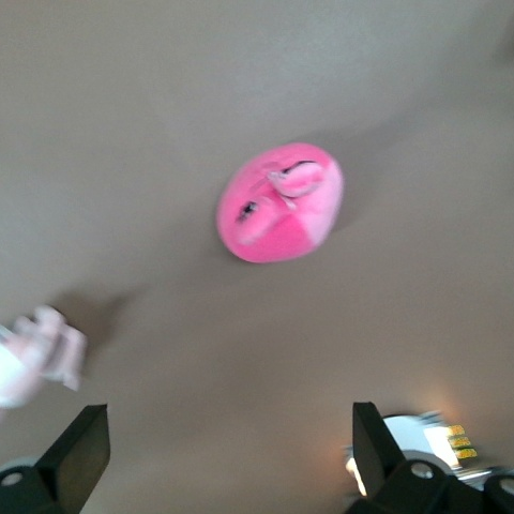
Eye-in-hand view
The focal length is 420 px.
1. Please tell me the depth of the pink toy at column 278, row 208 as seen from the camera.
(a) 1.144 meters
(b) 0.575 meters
(b) 0.575 meters
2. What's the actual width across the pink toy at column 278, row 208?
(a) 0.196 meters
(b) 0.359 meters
(a) 0.196 meters
